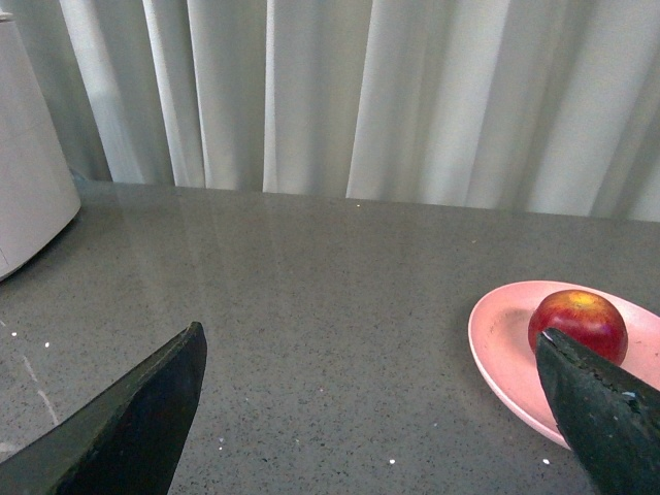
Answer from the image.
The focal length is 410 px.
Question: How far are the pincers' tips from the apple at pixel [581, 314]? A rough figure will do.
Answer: 34 centimeters.

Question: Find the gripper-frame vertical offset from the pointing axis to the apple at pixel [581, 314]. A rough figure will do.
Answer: 16 centimeters down.

